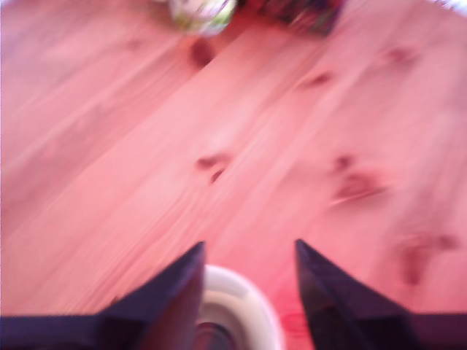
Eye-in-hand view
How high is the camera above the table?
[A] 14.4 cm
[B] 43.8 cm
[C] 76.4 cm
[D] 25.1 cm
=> [D] 25.1 cm
